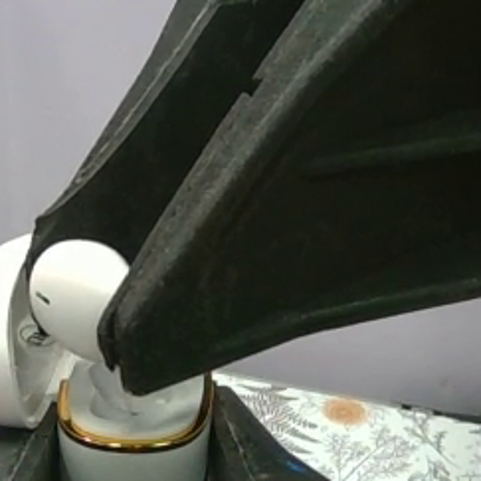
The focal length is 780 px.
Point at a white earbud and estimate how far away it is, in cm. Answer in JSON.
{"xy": [74, 278], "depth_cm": 10.5}
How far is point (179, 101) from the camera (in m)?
0.119
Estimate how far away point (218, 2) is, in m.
0.117
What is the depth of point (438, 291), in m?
0.116
